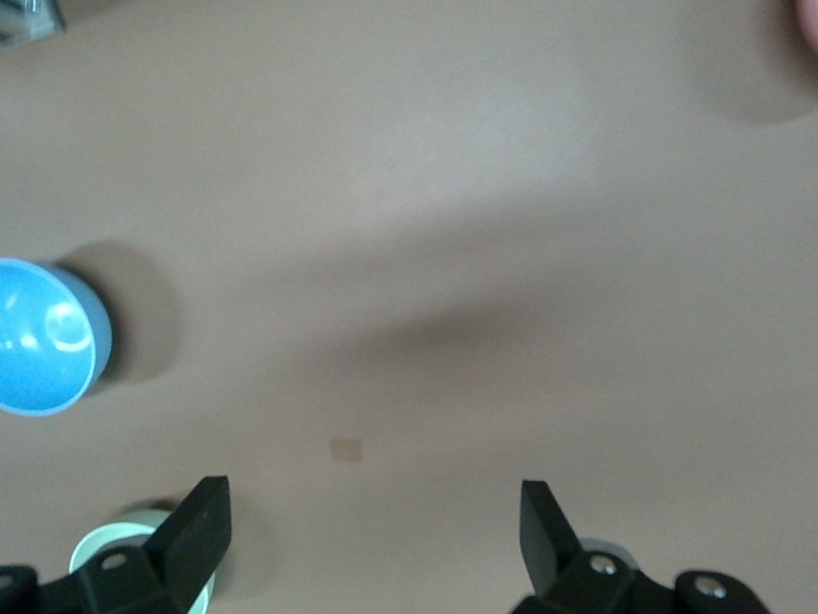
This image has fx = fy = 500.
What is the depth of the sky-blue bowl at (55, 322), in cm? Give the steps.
True size ~ 12.6 cm
Edge pixels: (56, 267), (56, 412)
Size in the image = 412 - 267 = 145 px
Depth = focal length * true size / size in the image = 500 * 12.6 / 145 = 43.4 cm
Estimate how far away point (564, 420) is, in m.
0.443
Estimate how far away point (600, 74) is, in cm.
37.8
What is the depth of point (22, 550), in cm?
52.9
